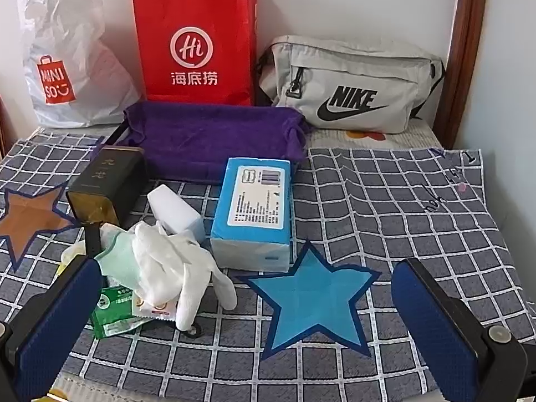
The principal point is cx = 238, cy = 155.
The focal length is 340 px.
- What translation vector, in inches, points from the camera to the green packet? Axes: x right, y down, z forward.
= (-5.6, 6.5, 12.4)
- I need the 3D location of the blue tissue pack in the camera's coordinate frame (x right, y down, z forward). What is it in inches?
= (0.2, 3.3, 14.5)
